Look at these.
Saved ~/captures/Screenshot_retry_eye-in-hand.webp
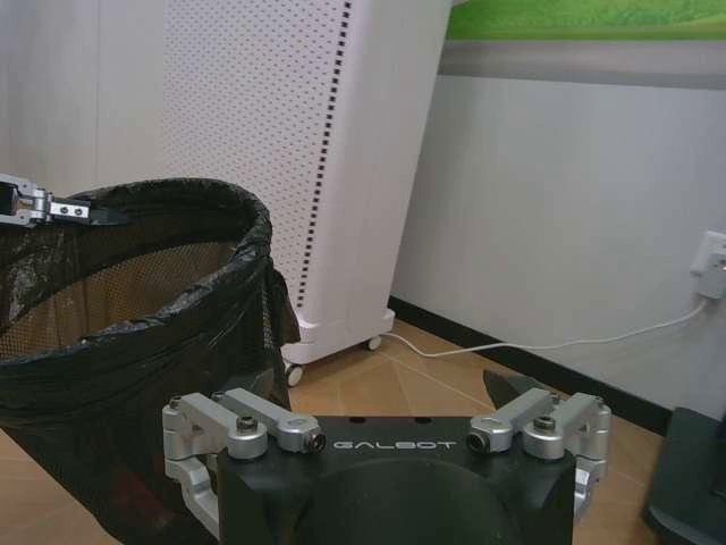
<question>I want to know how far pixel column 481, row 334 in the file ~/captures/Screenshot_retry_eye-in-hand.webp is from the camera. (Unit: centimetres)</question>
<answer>~117.2 cm.</answer>
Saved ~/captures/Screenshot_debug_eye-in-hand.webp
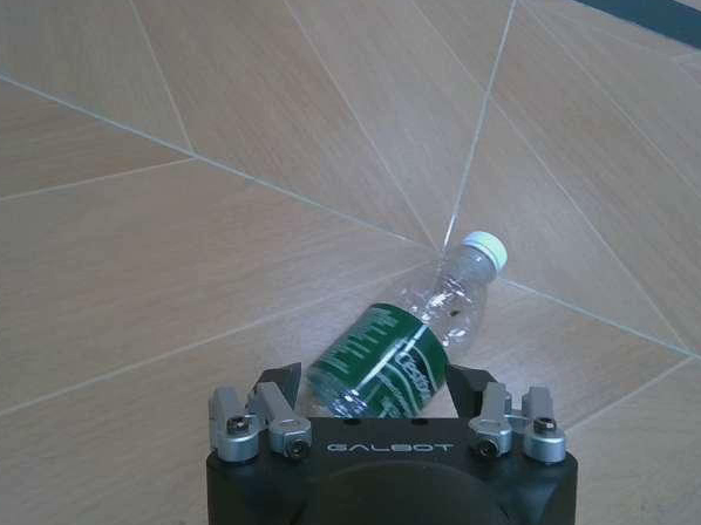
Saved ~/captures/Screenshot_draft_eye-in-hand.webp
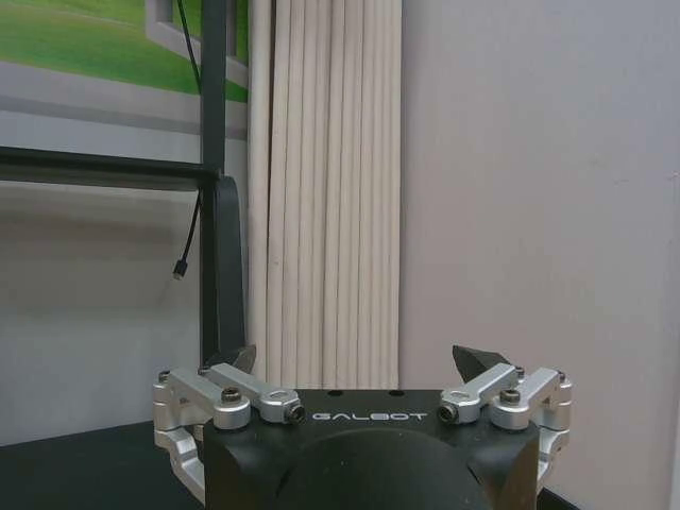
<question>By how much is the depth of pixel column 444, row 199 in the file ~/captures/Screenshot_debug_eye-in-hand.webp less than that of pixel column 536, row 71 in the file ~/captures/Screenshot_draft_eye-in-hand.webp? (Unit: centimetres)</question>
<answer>33.5 cm.</answer>
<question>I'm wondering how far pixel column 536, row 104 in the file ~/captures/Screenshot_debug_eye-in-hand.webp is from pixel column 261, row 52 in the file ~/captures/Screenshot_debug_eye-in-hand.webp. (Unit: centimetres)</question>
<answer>~27.9 cm.</answer>
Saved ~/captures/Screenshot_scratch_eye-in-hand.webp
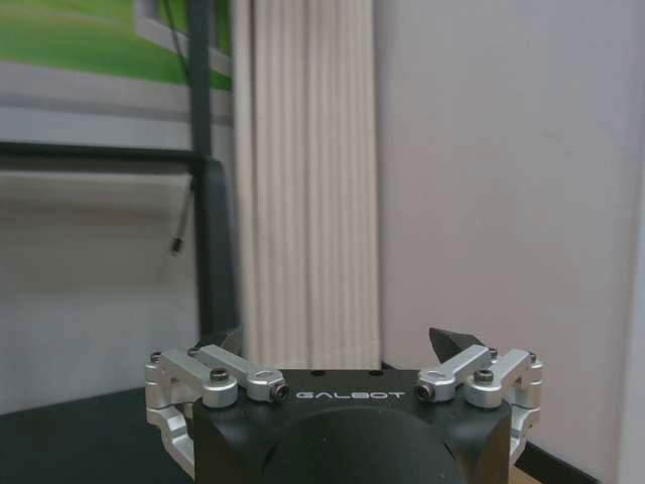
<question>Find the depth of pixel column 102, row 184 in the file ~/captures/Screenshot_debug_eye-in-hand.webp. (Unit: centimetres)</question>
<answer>~32.8 cm.</answer>
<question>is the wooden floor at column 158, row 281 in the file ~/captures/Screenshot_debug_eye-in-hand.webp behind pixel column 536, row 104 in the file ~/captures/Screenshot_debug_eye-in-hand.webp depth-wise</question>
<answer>No.</answer>
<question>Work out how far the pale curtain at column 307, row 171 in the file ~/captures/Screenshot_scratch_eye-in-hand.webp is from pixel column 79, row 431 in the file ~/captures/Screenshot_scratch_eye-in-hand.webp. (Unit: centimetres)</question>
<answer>~69.7 cm.</answer>
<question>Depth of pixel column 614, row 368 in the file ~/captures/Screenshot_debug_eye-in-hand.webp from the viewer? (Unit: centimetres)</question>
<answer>~33.4 cm.</answer>
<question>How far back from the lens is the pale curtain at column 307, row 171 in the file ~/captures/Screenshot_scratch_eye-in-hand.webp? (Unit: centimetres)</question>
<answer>~92.9 cm.</answer>
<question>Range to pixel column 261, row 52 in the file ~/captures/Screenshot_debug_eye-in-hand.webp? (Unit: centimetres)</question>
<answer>~43.2 cm.</answer>
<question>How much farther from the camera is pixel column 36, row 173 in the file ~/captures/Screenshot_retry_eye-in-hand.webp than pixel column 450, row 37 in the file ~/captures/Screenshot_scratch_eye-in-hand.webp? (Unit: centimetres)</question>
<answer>79.6 cm.</answer>
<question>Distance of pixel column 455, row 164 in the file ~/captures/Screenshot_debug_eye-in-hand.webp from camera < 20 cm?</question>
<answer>No.</answer>
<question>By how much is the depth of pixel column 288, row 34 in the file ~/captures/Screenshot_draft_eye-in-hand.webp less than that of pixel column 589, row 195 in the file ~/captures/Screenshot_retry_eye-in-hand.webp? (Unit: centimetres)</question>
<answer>14.7 cm.</answer>
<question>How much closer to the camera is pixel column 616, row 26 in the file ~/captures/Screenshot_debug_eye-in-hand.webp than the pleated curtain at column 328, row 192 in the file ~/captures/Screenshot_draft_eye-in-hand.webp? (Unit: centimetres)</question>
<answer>31.8 cm.</answer>
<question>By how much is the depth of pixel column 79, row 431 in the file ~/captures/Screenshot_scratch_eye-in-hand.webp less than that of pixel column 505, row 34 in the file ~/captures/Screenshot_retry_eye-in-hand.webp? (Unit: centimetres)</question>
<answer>31.9 cm.</answer>
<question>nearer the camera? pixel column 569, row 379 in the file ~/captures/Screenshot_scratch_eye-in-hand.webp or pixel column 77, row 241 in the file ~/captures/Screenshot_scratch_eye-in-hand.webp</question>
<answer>Pixel column 569, row 379 in the file ~/captures/Screenshot_scratch_eye-in-hand.webp.</answer>
